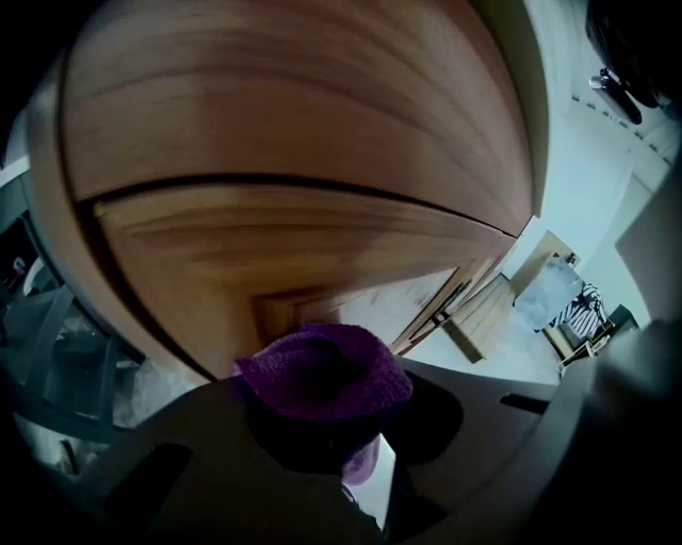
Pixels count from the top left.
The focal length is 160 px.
measured depth of the point at 447,340	872 mm.
camera depth of the point at 486,351	733 mm.
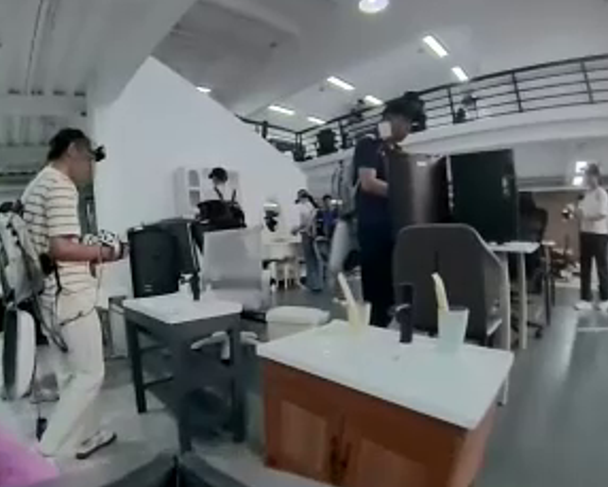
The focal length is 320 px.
measured depth of the point at 324,381	814 mm.
camera depth of the point at 213,258	2391 mm.
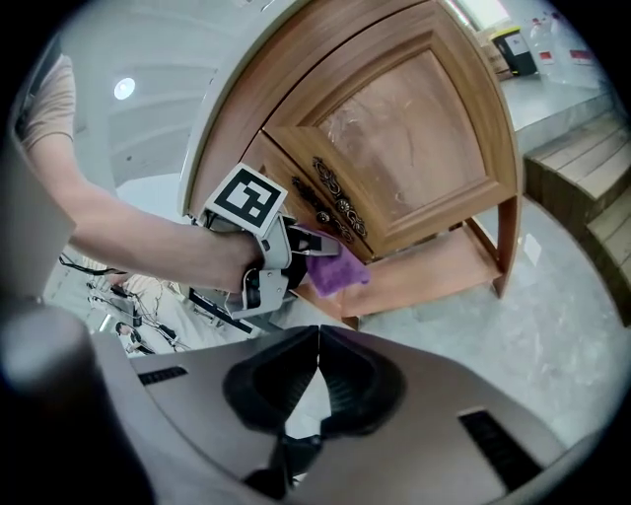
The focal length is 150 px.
measured depth of the point at 327,131	157 mm.
camera depth of the point at 328,234	265 mm.
